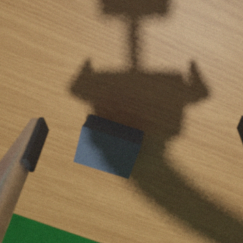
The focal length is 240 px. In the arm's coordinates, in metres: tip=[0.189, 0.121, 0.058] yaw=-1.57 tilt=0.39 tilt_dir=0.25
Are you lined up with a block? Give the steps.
Block: pixel (108, 145)
Spot straight below the gripper: (157, 62)
Offset right in the picture ≈ -0.045 m
Offset up in the picture ≈ -0.077 m
Picture right, in the arm's axes = (cos(yaw), sin(yaw)) = (cos(-1.57), sin(-1.57)) = (0.001, -1.000)
Picture up, in the arm's axes = (-sin(yaw), cos(yaw)) = (1.000, 0.001)
Move = offset right × picture right + offset up × picture up = -0.045 × (0.001, -1.000) + (-0.077) × (1.000, 0.001) = (-0.077, 0.045) m
Target = tip + move = (0.189, 0.121) + (-0.077, 0.045) = (0.112, 0.166) m
Distance to move = √((-0.077)² + 0.045²) = 0.089 m
Lined up (within 0.02 m)? 0.089 ≥ 0.02, so no
